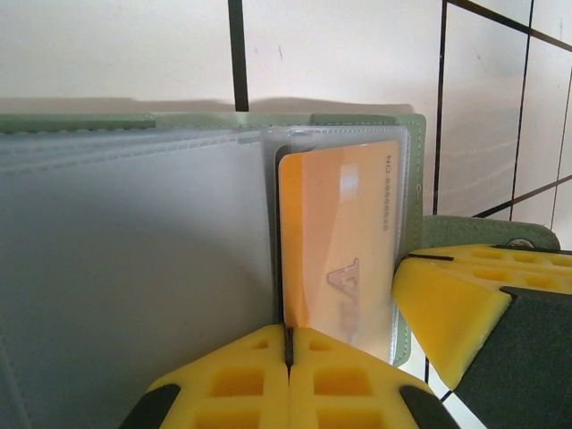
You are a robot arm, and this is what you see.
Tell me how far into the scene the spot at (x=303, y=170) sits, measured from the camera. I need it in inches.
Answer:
Estimated at 3.4 inches.
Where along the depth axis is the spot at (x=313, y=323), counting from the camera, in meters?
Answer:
Estimated at 0.098 meters.
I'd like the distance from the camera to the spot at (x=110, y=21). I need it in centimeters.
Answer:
The spot at (x=110, y=21) sits about 6.7 centimeters away.
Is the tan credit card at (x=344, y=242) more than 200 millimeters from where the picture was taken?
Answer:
No.
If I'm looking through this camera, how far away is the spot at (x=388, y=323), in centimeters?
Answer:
Estimated at 13.0 centimeters.
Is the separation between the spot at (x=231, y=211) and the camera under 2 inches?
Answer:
No.
